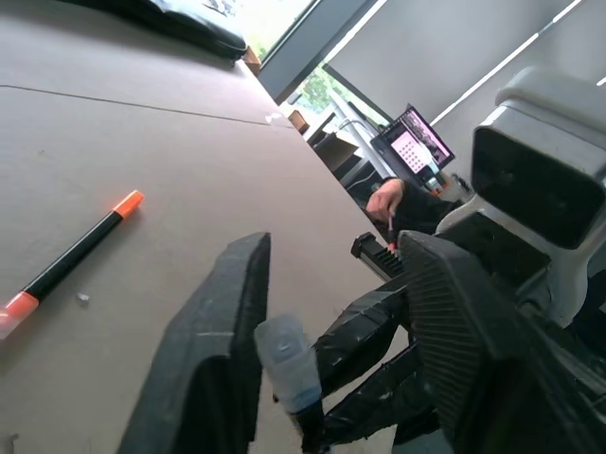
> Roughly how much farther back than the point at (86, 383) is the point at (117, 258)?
5.6 centimeters.
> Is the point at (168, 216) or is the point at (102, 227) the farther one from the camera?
The point at (168, 216).
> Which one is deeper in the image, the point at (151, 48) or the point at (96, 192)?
The point at (151, 48).
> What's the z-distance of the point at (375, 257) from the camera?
21.3 centimeters.
